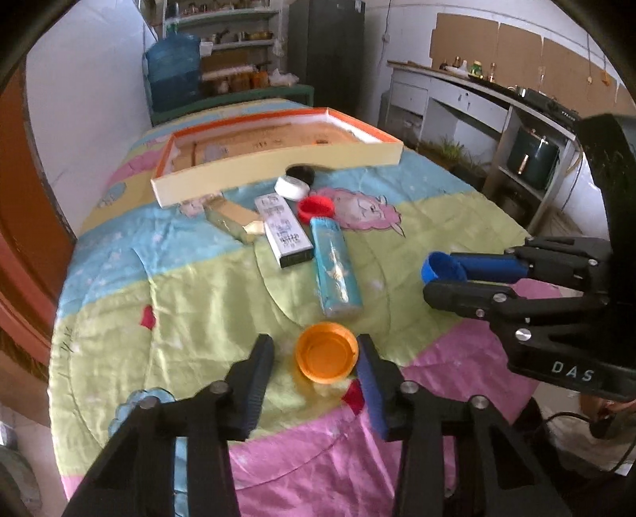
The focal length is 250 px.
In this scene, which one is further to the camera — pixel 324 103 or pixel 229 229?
pixel 324 103

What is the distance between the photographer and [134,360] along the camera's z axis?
0.352ft

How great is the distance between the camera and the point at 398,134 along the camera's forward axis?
1.42m

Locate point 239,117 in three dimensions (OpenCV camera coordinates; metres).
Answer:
(-0.132, -0.281, 0.346)

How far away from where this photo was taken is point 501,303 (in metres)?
0.09

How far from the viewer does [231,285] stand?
0.15 metres

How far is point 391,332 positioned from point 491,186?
131.5cm

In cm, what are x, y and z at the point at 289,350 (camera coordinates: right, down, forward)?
(-1.3, 3.8, 12.2)

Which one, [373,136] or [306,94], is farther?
[306,94]

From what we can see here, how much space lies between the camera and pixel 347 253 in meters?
0.16

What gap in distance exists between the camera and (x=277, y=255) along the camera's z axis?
0.16 meters

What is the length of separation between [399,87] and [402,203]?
1507mm

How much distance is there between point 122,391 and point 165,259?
102 millimetres

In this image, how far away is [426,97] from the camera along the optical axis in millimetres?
1003

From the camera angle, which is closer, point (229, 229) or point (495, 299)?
point (495, 299)

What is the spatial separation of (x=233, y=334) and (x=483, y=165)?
1527mm

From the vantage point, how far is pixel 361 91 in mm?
1871

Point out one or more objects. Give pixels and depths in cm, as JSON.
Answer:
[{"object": "wide shallow cardboard box", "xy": [278, 158], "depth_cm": 22.3}, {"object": "tan box", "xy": [233, 219], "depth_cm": 16.7}, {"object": "white counter", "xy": [456, 95], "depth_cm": 82.4}, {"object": "quilt-covered bed", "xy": [179, 298], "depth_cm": 13.8}, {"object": "blue cap", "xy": [441, 268], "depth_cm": 14.1}, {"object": "white printed box", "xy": [286, 230], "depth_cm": 17.0}]
